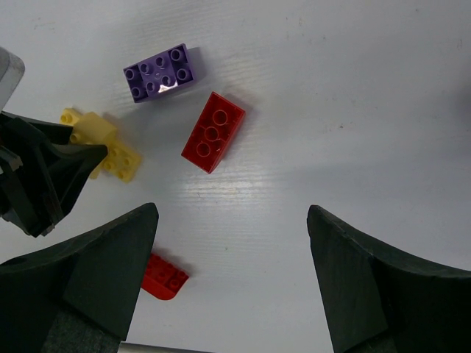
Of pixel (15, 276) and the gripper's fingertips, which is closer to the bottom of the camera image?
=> Pixel (15, 276)
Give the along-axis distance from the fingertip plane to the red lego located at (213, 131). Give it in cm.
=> 10.8 centimeters
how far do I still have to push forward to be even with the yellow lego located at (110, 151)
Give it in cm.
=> 11.5 centimeters
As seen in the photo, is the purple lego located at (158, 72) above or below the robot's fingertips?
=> Above
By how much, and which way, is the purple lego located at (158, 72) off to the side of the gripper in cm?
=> Left by 6.7 centimeters
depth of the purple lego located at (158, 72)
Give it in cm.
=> 24.8 centimeters
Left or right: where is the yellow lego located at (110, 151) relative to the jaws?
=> Left
